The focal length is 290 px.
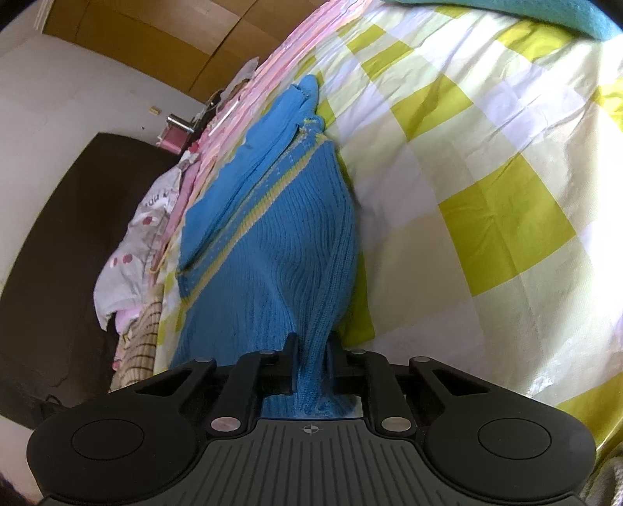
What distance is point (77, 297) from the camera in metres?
0.875

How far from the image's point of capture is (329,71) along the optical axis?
13.17 inches

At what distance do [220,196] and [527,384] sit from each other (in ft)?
1.365

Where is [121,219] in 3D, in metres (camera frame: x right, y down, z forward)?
(-0.909, -0.238, 1.163)

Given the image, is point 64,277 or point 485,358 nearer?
point 485,358

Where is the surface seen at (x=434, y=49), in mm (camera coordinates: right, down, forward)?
(107, -192, 183)

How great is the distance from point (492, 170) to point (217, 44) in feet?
8.108

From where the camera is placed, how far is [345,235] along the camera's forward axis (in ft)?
0.577

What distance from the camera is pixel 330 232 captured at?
0.184 m

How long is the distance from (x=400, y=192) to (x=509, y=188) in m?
0.069

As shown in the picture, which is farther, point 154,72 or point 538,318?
point 154,72

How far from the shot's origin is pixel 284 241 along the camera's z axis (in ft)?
0.703

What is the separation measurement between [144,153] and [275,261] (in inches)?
65.27

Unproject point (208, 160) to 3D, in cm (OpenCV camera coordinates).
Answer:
(-36.7, -38.7, 94.1)

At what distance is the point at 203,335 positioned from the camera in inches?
11.81

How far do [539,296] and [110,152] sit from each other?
5.975 feet

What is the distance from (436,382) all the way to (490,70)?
0.199m

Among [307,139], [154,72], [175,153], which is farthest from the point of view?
[154,72]

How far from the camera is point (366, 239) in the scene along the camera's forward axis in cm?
17.6

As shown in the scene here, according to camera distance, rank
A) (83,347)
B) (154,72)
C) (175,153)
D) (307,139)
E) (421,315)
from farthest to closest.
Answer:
(154,72), (175,153), (83,347), (307,139), (421,315)

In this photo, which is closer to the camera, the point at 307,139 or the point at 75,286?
the point at 307,139

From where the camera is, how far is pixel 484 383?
66 millimetres

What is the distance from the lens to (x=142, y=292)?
0.711 metres
